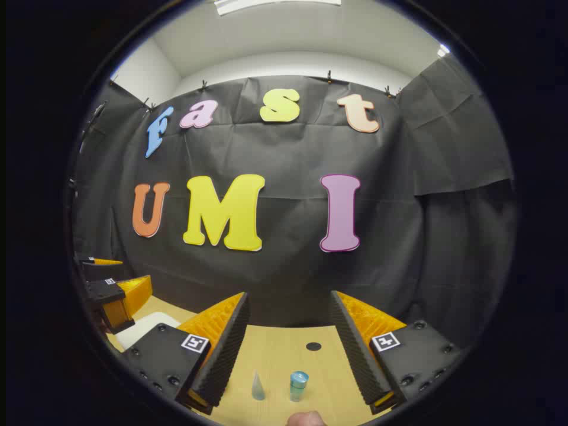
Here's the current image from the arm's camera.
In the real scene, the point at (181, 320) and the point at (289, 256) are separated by 56.0 cm, point to point.
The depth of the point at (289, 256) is 69.6 cm.
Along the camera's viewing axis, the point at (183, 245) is 72.9 cm out.
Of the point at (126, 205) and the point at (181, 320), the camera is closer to the point at (181, 320).
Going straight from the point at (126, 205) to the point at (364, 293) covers 125.8 cm.
